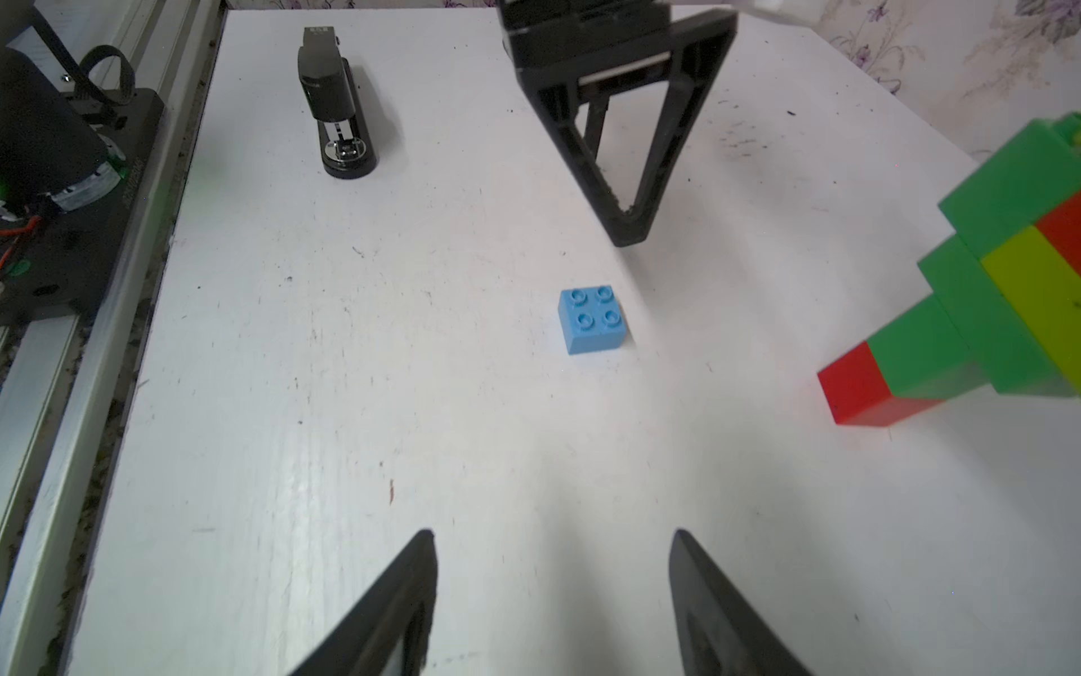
Q: how wide the blue brick is? Say it as you would aloud.
A: four centimetres
Q: camera to the blue brick distance pls
Say it as you would aloud.
A: twenty-two centimetres
Q: What distance is the green block from the camera at? Say it as you would aloud.
A: fifteen centimetres
